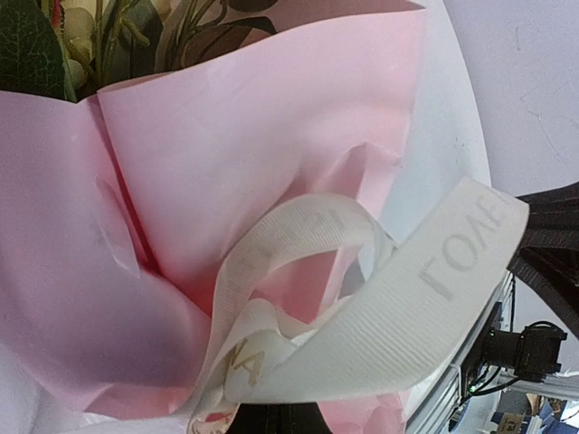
Along the optical axis, point column 479, row 156 is offset behind point column 238, row 344 by 360 mm.
Along the optical axis, point column 266, row 18 is offset behind point column 240, row 162 by 56 mm.
The range from the camera to point column 179, row 245 is 70 mm.
The distance from the camera to point column 61, row 245 is 55 mm.
The estimated depth of point column 54, row 201 from the camera is 53 mm.
